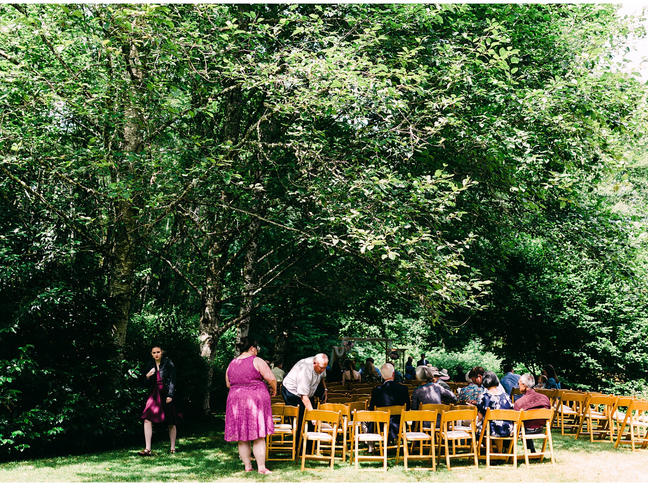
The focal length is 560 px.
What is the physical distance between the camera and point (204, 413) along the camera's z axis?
13643 millimetres

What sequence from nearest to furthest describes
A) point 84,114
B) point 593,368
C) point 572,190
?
point 84,114 < point 572,190 < point 593,368

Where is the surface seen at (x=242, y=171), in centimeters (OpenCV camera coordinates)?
(-168, -148, 1153)

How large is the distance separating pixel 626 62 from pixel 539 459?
8.86m

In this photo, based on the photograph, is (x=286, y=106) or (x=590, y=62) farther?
(x=590, y=62)

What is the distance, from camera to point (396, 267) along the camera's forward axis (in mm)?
8990

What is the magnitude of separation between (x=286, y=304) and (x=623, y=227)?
11.3 meters

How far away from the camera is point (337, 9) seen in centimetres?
1123

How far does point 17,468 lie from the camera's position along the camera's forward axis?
7.68 m

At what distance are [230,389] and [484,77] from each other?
7.15 m

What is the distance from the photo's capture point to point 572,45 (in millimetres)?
12558

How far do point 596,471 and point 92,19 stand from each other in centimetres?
1059

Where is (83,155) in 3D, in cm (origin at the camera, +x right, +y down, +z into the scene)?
(-386, -140, 894)

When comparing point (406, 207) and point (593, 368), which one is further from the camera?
point (593, 368)

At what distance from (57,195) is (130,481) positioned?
5.14 metres

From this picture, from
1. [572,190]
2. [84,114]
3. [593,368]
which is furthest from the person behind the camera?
[593,368]

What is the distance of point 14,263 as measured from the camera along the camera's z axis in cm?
863

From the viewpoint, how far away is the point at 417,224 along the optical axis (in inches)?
398

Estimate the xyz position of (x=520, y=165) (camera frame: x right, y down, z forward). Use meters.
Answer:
(3.78, -1.50, 10.77)

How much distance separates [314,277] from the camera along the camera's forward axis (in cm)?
1605

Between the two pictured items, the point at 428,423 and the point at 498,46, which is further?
the point at 498,46

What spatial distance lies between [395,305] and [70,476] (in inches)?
495

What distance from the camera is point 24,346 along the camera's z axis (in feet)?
28.7
